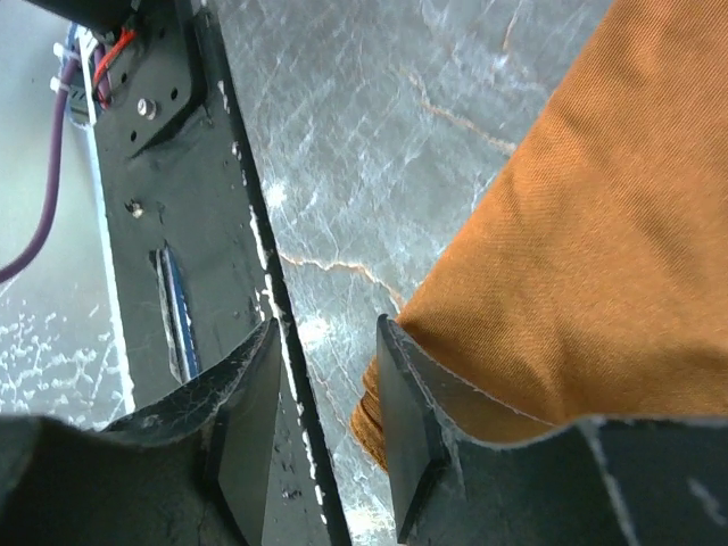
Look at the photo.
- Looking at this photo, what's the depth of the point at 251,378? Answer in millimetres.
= 95
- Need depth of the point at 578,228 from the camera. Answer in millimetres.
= 134
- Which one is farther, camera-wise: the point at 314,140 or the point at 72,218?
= point at 72,218
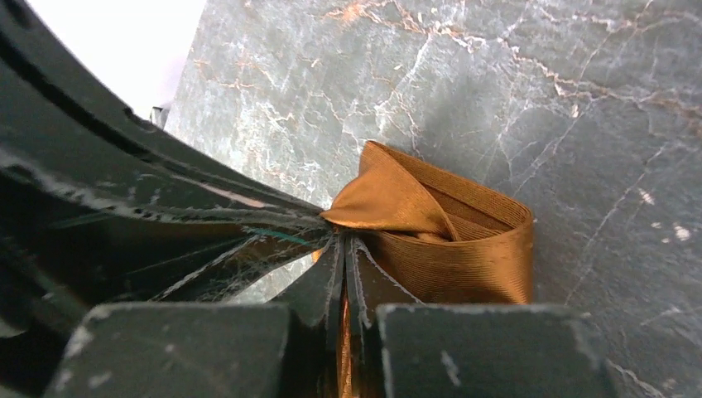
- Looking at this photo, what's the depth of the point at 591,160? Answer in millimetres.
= 99
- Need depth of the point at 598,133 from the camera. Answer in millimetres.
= 98
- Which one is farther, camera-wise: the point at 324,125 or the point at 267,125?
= point at 267,125
